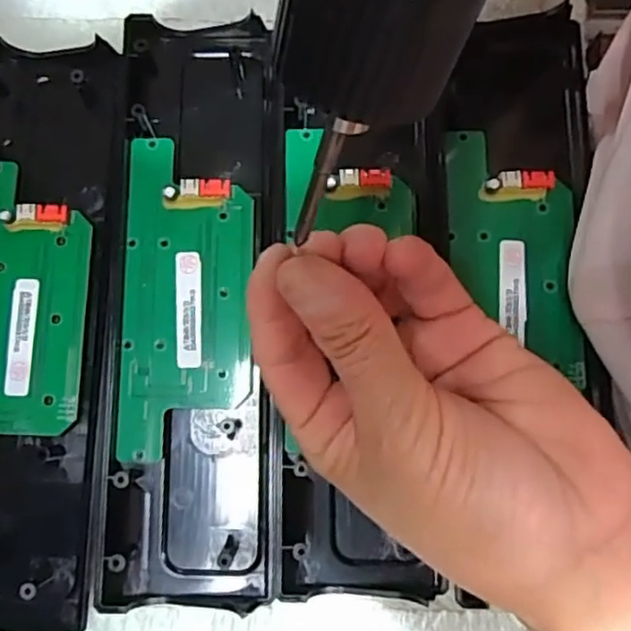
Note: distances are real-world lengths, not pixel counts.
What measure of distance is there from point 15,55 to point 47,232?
8.6 cm

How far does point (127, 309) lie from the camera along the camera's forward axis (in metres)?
0.270

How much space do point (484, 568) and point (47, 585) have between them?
182 mm

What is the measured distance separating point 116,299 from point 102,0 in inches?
5.79

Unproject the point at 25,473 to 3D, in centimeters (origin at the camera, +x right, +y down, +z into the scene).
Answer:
(-12.1, 6.6, 26.5)

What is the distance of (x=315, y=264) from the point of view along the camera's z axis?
15.8 cm

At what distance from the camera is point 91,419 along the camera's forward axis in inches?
10.64

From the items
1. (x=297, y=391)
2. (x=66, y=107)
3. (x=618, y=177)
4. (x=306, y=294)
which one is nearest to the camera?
(x=306, y=294)

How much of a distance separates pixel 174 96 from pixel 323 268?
0.177 m

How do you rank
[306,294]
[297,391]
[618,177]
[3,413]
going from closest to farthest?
[306,294] < [297,391] < [618,177] < [3,413]

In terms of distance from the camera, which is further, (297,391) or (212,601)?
(212,601)

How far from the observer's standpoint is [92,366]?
275 millimetres

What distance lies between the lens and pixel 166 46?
0.291 metres

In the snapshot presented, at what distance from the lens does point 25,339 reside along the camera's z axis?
26.6 cm

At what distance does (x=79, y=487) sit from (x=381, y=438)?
15.9cm

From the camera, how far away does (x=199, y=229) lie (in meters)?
0.276

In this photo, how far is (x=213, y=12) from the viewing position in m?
0.303

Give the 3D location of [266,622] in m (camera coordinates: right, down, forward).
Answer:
(-0.020, 0.124, 0.263)

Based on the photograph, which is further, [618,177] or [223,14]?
[223,14]

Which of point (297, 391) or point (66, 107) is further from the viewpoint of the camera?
point (66, 107)

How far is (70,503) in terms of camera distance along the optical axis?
266 mm

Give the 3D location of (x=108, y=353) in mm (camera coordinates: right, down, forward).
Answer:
(-88, 16, 270)

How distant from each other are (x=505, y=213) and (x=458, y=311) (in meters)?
0.102
